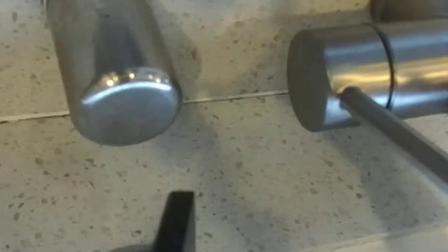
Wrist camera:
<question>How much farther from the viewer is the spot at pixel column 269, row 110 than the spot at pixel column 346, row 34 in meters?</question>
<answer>0.085 m.</answer>
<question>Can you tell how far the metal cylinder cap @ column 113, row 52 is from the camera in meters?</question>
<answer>0.199 m.</answer>
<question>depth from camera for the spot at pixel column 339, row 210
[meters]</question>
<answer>0.273 m.</answer>
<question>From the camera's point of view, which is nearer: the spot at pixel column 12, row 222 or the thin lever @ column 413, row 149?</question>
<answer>The thin lever @ column 413, row 149.</answer>
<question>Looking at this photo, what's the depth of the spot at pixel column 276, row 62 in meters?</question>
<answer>0.303 m.</answer>
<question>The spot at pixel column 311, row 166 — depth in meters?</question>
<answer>0.288 m.</answer>
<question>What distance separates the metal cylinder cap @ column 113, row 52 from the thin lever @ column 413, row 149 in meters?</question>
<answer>0.111 m.</answer>
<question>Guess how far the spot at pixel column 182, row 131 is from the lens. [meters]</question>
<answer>0.291 m.</answer>
